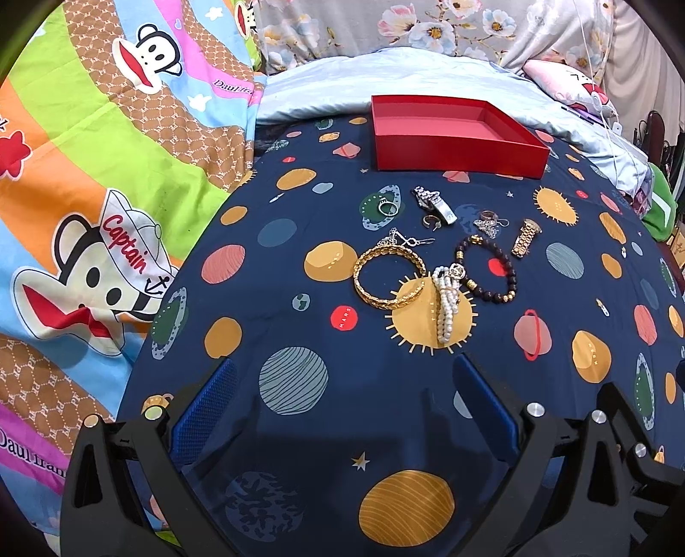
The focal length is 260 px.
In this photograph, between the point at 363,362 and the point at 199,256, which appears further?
the point at 199,256

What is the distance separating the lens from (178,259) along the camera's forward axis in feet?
1.001

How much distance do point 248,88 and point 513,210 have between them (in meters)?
0.659

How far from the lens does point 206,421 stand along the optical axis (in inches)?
3.08

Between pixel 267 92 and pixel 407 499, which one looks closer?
pixel 407 499

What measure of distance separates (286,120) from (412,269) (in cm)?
44.8

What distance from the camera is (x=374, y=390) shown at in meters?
0.152

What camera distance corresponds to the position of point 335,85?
546 millimetres

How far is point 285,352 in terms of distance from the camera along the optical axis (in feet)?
0.572

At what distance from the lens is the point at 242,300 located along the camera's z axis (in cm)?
20.6

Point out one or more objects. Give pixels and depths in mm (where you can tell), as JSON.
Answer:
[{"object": "gold bangle", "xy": [388, 277]}, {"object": "red box", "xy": [458, 142], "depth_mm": 255}, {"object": "pearl bracelet", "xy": [446, 305]}]

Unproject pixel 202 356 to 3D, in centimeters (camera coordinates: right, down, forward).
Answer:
(-10.8, 6.0, 17.6)

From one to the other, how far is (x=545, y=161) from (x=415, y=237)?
0.782 feet

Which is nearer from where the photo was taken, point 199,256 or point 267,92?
point 199,256

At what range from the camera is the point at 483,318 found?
172 millimetres

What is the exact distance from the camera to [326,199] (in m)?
0.281

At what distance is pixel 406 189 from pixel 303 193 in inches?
4.70

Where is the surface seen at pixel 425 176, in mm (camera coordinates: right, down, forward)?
(100, -123, 290)
